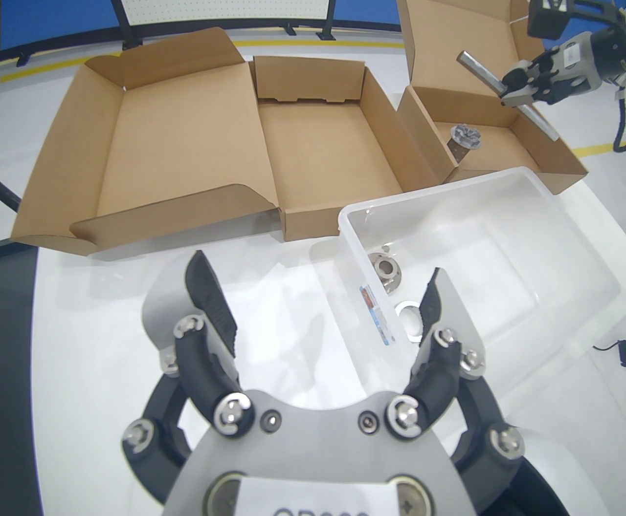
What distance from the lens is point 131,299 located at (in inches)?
10.10

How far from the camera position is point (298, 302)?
0.282 m

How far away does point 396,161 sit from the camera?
0.389 meters

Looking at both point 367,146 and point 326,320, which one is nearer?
point 326,320

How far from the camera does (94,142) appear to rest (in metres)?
0.296

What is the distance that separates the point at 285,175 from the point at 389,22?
2.800 meters

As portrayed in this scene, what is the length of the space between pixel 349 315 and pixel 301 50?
2.272 metres

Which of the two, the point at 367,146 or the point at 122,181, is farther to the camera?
the point at 367,146

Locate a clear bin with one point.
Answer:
[576,264]

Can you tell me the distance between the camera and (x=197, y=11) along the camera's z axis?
5.270ft

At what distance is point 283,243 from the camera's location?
313mm

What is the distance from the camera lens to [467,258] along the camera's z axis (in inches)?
13.72

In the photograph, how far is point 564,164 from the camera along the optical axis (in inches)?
16.79

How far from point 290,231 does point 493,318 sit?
11.73 inches

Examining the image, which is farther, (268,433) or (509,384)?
(509,384)

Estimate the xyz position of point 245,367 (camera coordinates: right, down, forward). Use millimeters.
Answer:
(-71, 115, 244)

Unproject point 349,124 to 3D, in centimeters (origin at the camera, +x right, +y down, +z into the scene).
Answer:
(7.0, -25.7, 44.0)

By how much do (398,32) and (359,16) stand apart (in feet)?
1.736
